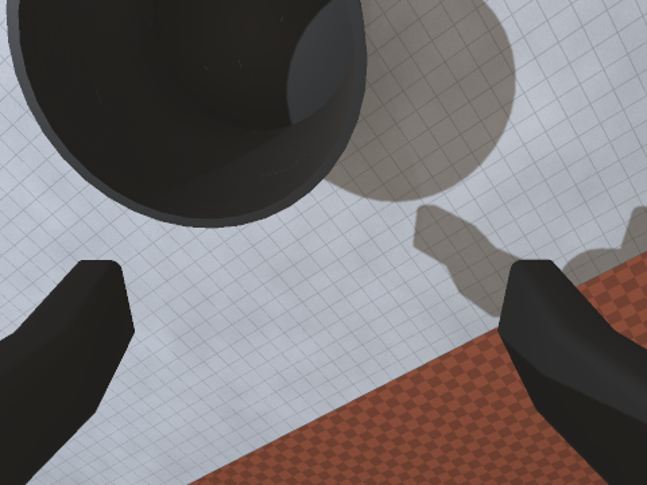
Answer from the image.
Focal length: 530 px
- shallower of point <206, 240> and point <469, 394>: point <206, 240>
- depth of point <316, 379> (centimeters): 31.0
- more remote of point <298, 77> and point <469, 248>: point <469, 248>
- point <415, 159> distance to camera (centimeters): 24.6
